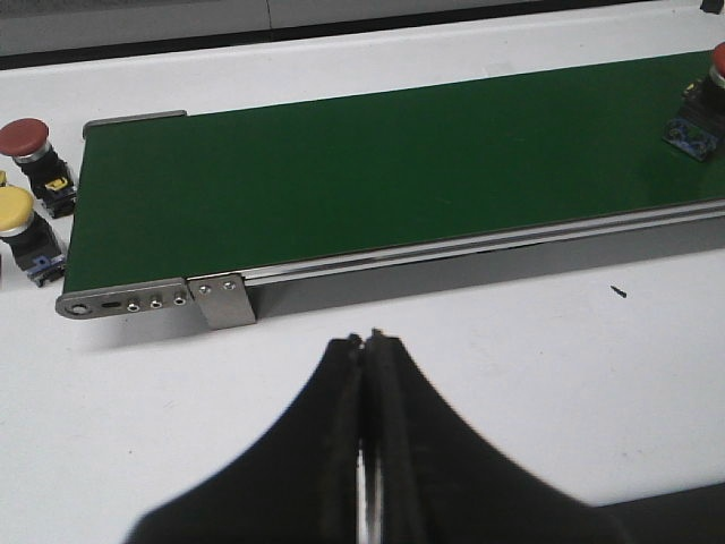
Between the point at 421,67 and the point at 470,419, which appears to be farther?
the point at 421,67

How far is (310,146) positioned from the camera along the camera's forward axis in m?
0.423

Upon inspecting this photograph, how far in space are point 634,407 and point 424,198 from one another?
8.00 inches

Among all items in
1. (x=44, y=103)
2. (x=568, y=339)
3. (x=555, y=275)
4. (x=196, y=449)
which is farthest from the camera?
(x=44, y=103)

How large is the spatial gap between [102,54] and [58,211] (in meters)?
0.217

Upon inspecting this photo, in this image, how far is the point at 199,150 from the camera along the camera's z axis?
0.422 metres

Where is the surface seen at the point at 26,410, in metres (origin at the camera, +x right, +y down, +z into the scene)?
(-0.229, 0.110, 0.383)

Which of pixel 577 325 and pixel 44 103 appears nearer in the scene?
pixel 577 325

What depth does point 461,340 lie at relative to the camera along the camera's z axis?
414 mm

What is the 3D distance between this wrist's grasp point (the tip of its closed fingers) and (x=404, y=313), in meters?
0.312

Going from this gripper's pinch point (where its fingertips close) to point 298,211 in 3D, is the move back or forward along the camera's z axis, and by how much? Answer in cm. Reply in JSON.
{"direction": "forward", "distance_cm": 27.3}

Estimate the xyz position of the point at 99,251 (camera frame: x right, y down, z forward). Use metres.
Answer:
(-0.174, 0.001, 0.370)

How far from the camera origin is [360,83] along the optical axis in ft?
1.878

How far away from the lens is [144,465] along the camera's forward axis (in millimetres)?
364

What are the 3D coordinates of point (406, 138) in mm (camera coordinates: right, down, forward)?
(33, -84, 427)

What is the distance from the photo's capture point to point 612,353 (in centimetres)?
40.8

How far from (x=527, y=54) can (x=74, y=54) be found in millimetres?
477

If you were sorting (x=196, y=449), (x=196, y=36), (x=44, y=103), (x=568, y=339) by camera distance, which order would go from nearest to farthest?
(x=196, y=449) < (x=568, y=339) < (x=44, y=103) < (x=196, y=36)

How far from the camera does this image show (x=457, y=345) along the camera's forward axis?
0.412 metres

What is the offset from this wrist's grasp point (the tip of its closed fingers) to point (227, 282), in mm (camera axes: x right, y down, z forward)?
(-89, -11, 250)

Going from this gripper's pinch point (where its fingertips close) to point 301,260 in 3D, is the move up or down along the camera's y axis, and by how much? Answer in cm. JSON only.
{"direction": "up", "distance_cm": 2.6}

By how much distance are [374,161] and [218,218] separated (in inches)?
4.75

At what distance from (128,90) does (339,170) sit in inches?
11.24

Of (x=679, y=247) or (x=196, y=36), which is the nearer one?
(x=679, y=247)

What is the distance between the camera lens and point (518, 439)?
0.375 m

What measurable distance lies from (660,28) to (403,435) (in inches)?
27.19

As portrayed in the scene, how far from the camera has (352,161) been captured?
0.415 meters
